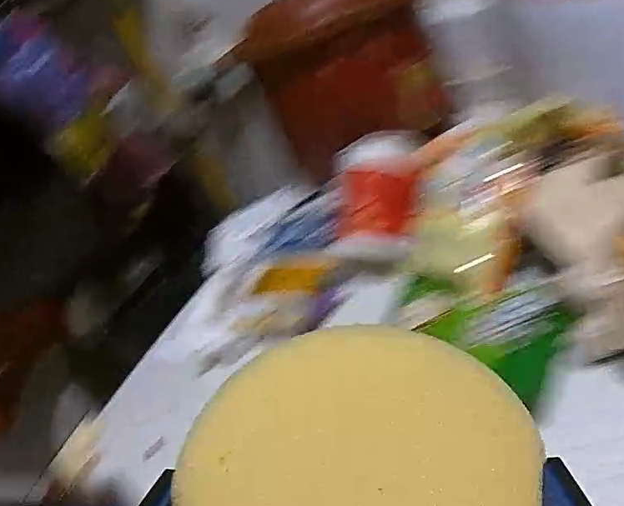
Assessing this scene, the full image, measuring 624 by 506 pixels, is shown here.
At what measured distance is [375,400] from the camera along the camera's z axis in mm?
103

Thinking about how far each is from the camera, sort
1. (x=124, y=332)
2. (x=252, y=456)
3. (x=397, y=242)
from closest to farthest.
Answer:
(x=252, y=456), (x=397, y=242), (x=124, y=332)

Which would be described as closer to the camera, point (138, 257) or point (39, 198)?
point (39, 198)

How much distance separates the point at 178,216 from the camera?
0.973 meters

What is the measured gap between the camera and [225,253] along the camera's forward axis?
50.6 cm

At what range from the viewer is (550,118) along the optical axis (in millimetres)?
304

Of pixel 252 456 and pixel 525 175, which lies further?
pixel 525 175

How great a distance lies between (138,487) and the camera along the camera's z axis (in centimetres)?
32.2

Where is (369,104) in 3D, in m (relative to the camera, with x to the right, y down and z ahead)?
(0.052, -0.143, 0.476)

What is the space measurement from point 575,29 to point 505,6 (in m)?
0.066

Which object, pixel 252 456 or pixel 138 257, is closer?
pixel 252 456

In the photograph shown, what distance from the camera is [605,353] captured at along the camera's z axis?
0.751ft

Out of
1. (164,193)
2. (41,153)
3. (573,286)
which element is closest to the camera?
(573,286)

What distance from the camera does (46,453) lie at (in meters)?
1.214

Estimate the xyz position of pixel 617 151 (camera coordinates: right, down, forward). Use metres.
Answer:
(0.190, -0.072, 0.281)

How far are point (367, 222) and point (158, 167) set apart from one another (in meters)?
0.549

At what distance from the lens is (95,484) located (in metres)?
0.345

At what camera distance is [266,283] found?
1.326ft

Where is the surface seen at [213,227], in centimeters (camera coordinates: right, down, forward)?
(-19.4, -5.4, 99.7)

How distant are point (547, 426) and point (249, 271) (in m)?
0.285

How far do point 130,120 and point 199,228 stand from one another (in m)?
0.272

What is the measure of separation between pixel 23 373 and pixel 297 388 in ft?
3.979

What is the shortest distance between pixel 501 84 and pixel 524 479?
0.581m
